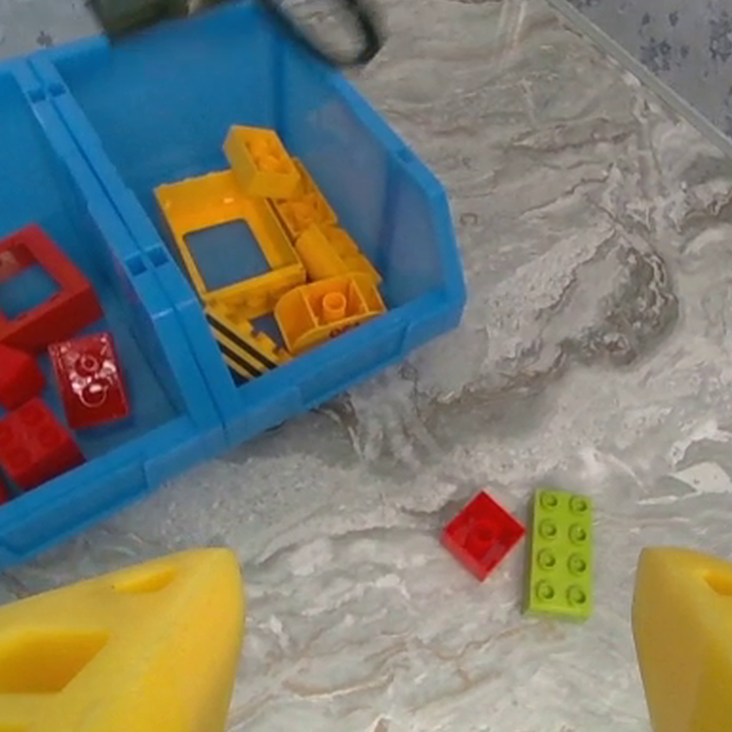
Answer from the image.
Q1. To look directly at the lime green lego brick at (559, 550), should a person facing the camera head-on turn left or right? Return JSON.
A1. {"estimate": "left"}

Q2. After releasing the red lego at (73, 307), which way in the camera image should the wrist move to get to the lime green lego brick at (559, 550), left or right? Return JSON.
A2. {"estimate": "right"}

